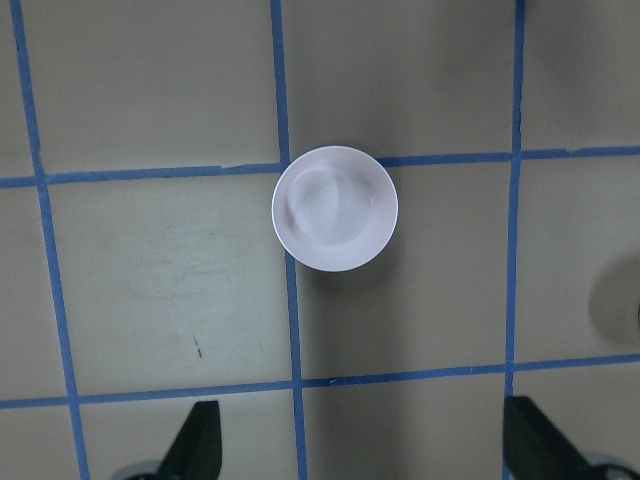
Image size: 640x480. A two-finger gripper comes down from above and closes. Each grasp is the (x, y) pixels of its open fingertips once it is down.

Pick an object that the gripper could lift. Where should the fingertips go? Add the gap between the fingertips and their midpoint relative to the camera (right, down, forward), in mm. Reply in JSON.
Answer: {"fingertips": [[349, 197], [401, 167]], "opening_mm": 60, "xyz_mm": [52, -59, 461]}

